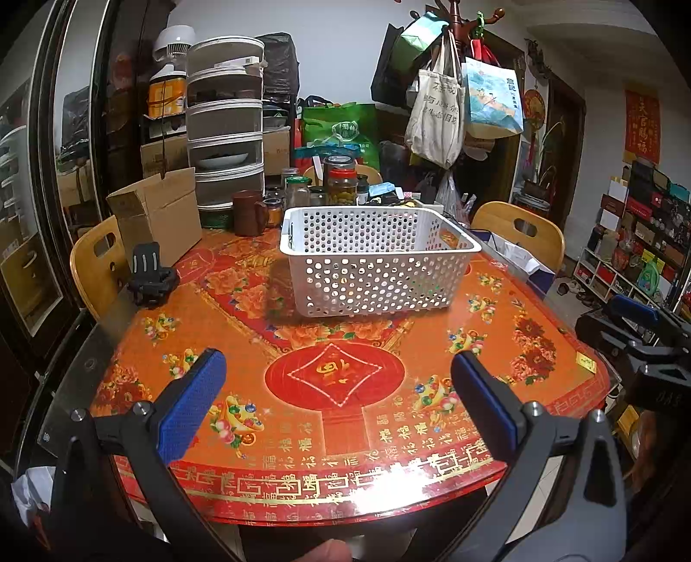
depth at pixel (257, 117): 0.659 meters
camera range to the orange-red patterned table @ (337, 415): 0.274 meters
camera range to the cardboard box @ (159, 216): 0.464 meters
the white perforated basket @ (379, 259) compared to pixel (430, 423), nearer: Pixel (430, 423)
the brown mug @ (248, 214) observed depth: 0.658 meters
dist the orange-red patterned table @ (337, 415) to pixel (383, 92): 1.144 meters
